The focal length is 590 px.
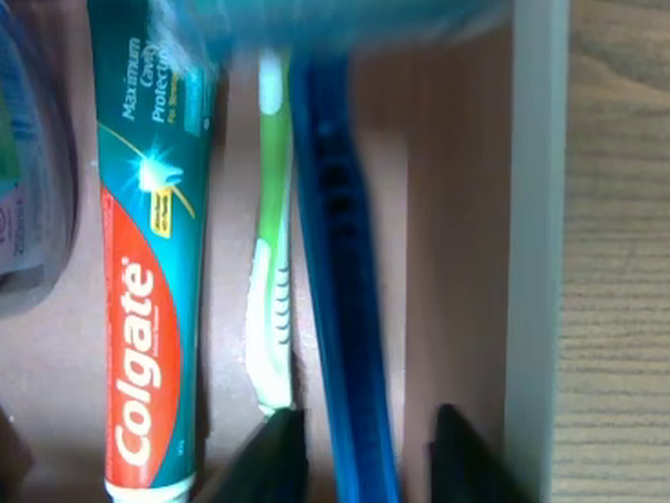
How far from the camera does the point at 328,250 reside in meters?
0.152

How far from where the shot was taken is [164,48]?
13.8 centimetres

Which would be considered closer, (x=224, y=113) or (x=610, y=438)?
(x=224, y=113)

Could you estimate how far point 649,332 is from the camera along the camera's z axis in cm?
16.8

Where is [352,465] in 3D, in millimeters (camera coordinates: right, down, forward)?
(5, 56, 158)

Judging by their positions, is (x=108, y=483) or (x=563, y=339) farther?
(x=563, y=339)

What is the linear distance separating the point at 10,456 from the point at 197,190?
0.299ft

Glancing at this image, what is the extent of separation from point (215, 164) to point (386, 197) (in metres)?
0.045

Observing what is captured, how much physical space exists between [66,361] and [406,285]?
0.303 ft

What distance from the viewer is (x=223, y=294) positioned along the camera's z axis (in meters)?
0.158

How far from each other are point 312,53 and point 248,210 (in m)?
0.043

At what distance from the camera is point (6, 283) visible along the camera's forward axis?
121 millimetres

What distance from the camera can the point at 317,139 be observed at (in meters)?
0.146

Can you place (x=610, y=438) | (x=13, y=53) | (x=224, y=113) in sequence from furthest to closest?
(x=610, y=438), (x=224, y=113), (x=13, y=53)

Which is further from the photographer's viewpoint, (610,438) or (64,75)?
(610,438)

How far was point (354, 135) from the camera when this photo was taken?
0.499ft

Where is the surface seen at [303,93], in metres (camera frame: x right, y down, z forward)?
(-0.008, -0.039, 0.144)

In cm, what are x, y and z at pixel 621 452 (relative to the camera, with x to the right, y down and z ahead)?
(8.5, 5.9, 17.3)

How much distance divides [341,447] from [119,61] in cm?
11.1

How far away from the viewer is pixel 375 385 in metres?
0.157

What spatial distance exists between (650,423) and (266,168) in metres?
0.134

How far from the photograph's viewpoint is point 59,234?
143 millimetres

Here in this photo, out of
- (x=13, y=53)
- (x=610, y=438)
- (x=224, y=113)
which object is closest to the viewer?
(x=13, y=53)
